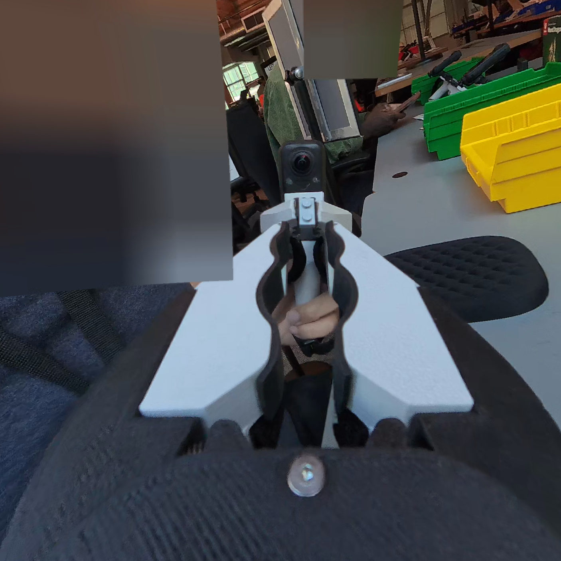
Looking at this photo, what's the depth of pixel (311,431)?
0.358 m or so.
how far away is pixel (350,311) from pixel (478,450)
About 0.047 m, straight-line.
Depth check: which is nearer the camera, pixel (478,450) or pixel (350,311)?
Pixel (478,450) sits closer.
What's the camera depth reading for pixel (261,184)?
That's 1.432 m.
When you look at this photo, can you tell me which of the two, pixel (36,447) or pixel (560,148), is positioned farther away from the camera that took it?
pixel (560,148)
